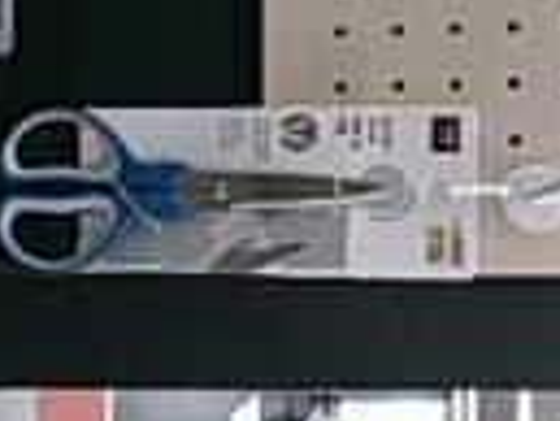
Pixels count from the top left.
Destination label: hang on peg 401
> Work out how far the surface at 323,288 is from the camera's viewpoint. In centimetres, please. A rough figure will do. Leave out the unit.
51
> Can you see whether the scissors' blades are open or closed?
They are closed.
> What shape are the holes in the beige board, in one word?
Round
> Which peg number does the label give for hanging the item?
Peg 401
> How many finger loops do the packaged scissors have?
The scissors have two finger loops.
> Order the surface at 484,414 and the surface at 271,301 by distance to the camera: which is closest?
surface at 271,301
